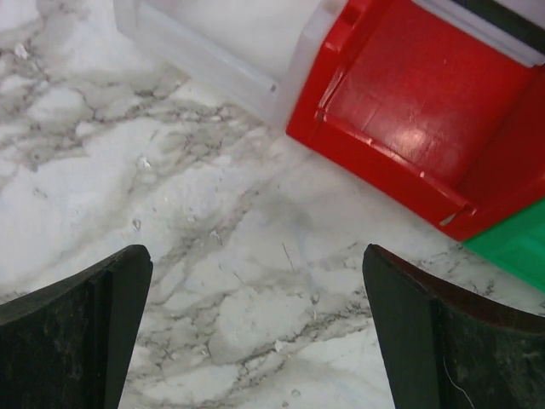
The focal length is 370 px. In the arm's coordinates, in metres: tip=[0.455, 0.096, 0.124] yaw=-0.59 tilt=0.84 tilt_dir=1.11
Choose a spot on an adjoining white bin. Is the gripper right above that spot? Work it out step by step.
Adjoining white bin: at (194, 38)
Going straight down, the gripper lands at: (282, 228)
Error right in the picture ≈ -0.043 m
Error up in the picture ≈ 0.111 m
Picture right, in the arm's axes = (cos(yaw), sin(yaw)) = (cos(-0.59), sin(-0.59)) = (0.831, -0.556)
Picture up, in the arm's axes = (-sin(yaw), cos(yaw)) = (0.556, 0.831)
Move = error right · picture right + error up · picture up = -0.043 · (0.831, -0.556) + 0.111 · (0.556, 0.831) = (0.026, 0.116) m
New position = tip + move = (0.455, 0.096) + (0.026, 0.116) = (0.481, 0.212) m
Length of the move = √(0.026² + 0.116²) = 0.119 m
Lined up (within 0.02 m)? 0.119 ≥ 0.02, so no
